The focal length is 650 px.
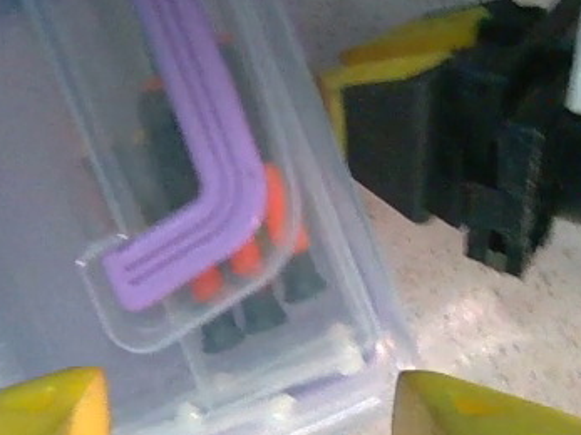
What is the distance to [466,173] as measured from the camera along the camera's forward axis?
0.220 metres

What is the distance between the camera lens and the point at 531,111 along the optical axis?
0.603 ft

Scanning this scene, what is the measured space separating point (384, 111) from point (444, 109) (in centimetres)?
2.0

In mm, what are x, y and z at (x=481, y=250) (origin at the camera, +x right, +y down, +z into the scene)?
(62, 10, 218)

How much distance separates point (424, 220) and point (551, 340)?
0.146 metres

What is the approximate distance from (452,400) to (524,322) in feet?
0.905

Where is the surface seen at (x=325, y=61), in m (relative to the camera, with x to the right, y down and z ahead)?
(0.017, -0.075, 0.309)

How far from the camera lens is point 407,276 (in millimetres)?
327

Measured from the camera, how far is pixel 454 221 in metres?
0.233

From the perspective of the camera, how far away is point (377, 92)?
0.713 ft

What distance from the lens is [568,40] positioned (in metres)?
0.207

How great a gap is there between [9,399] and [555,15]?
0.205 metres

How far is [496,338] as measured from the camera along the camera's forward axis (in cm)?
33.7

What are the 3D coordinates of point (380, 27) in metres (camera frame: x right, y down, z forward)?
(0.043, -0.092, 0.312)

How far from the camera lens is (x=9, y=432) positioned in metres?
0.071

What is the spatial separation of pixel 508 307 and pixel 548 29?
16.5cm

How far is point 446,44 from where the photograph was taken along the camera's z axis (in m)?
0.235
